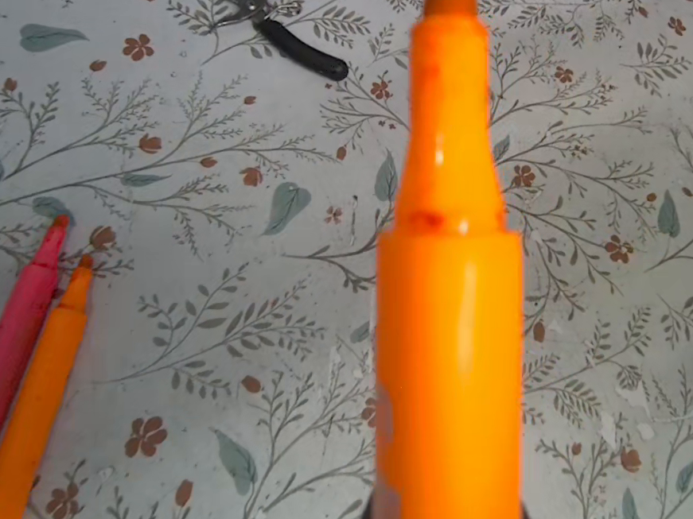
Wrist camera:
I'd like to know which is nearer the camera: the point at (200, 260) or the orange pen at (448, 296).
Answer:
the orange pen at (448, 296)
From this vantage point, how far off is the point at (360, 227)?
Answer:
about 31.1 cm
The point at (6, 328) vs the point at (36, 45), which is nearer the lens?
Answer:
the point at (6, 328)
what depth is the point at (114, 360) at
Answer:
about 28.1 cm
